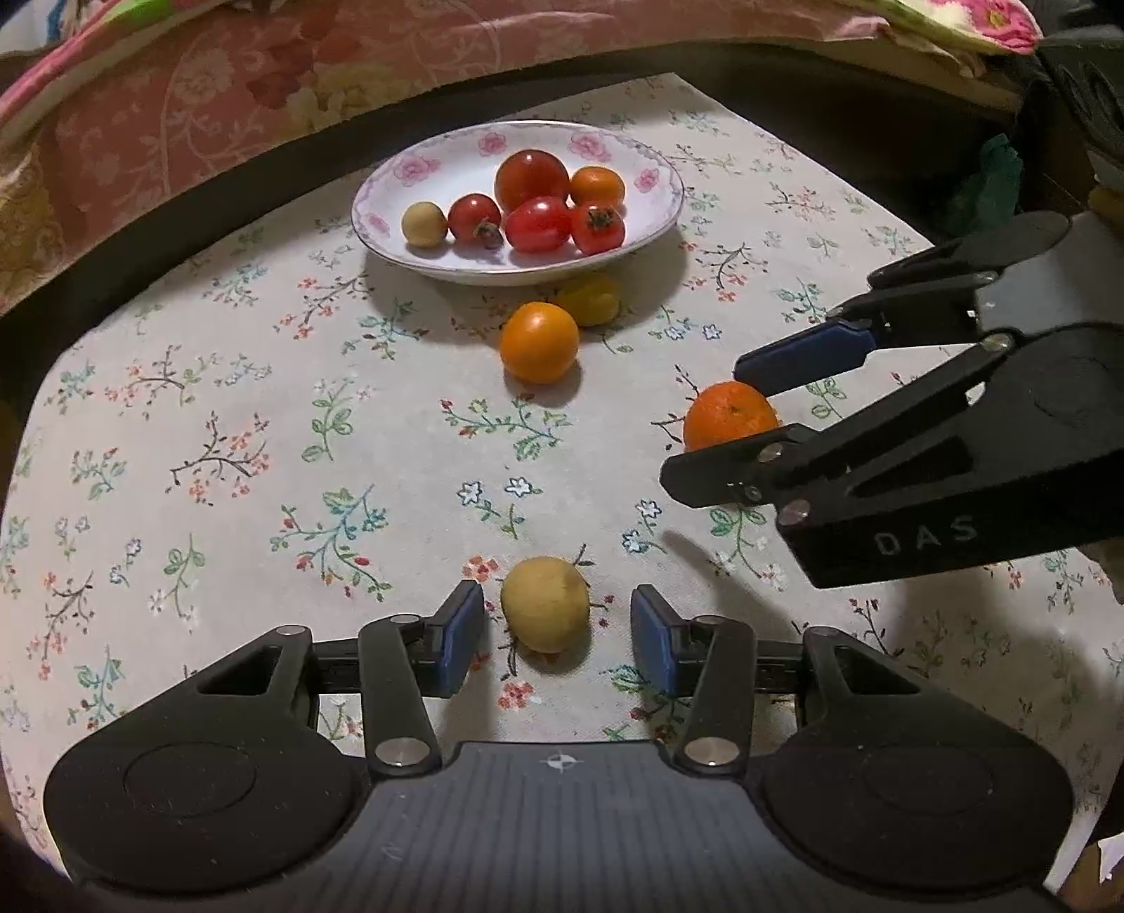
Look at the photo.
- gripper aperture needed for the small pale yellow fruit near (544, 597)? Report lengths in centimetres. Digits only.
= 2.6
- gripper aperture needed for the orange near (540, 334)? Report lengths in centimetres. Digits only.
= 3.2
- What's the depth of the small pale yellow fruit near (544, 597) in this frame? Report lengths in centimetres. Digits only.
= 14.9
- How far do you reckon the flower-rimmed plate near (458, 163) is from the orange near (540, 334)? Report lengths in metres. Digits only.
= 0.188
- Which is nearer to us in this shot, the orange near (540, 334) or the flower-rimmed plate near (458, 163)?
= orange
